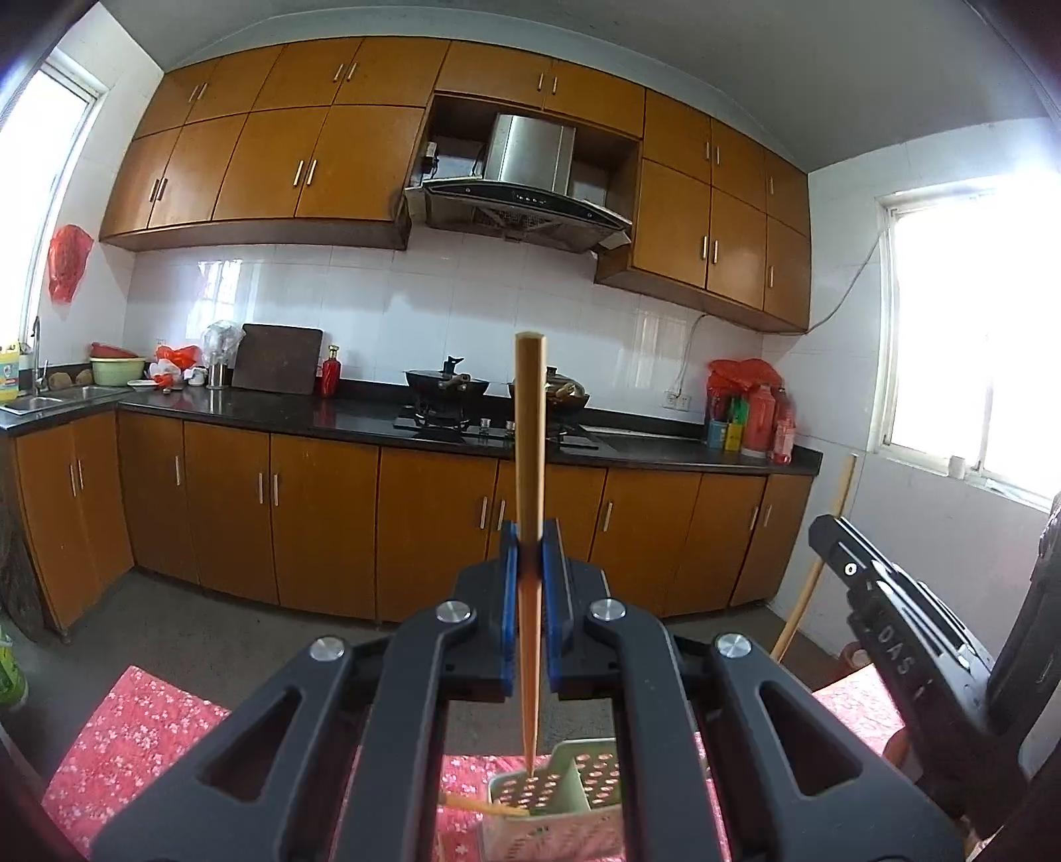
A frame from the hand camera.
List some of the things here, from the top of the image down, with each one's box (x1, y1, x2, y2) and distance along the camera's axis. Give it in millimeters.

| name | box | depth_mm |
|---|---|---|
| stainless steel range hood | [405, 115, 631, 253] | 1268 |
| clear plastic bag | [202, 321, 244, 367] | 1420 |
| dark cutting board | [231, 324, 323, 395] | 1530 |
| red bottle | [320, 345, 341, 397] | 1587 |
| black wok | [405, 357, 489, 406] | 1370 |
| red plastic bag | [708, 358, 783, 393] | 1896 |
| black wok | [509, 367, 590, 422] | 1507 |
| red bottle | [741, 384, 775, 459] | 1767 |
| red bottle | [771, 387, 796, 465] | 1681 |
| black gas stove | [393, 405, 600, 450] | 1408 |

